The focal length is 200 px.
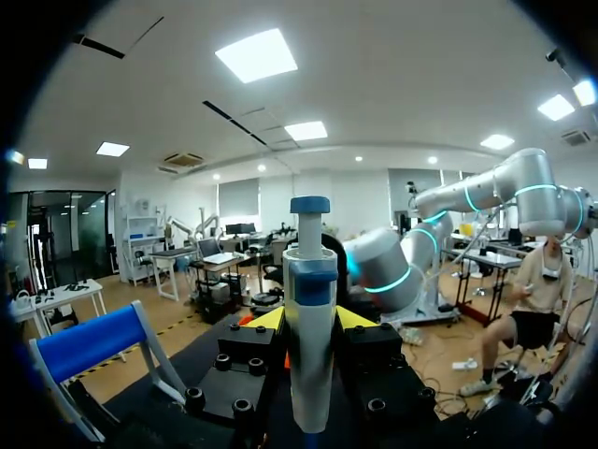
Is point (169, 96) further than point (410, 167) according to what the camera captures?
No

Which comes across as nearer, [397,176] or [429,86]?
[429,86]

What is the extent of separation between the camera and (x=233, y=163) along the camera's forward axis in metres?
3.98

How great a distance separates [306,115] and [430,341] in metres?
3.09

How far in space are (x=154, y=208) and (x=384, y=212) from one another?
19.344 ft

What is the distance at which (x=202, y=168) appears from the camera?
4139mm

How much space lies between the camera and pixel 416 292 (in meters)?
0.32

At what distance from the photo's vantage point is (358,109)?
2.23 m

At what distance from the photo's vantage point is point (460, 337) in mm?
1337

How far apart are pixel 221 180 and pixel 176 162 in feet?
6.57

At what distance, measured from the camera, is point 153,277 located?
3333mm

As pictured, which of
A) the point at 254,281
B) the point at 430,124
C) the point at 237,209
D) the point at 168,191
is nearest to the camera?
the point at 430,124

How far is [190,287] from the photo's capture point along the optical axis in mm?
2821

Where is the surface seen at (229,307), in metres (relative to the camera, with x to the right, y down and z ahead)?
(-1.084, 1.004, 2.441)

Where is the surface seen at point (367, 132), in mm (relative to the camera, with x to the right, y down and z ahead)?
(1001, -1720, 2941)

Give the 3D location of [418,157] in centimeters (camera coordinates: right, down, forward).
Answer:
(244.0, -170.2, 370.3)

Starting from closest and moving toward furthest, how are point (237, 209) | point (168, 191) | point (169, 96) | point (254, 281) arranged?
point (169, 96), point (254, 281), point (168, 191), point (237, 209)

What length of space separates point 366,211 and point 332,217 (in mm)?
925

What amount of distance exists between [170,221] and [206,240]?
2.293ft

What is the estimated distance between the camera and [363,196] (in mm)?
5009

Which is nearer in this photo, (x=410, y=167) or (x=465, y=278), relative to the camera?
(x=465, y=278)

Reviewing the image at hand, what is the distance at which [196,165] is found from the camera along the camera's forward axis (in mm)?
3900

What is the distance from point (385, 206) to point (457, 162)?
231.3cm
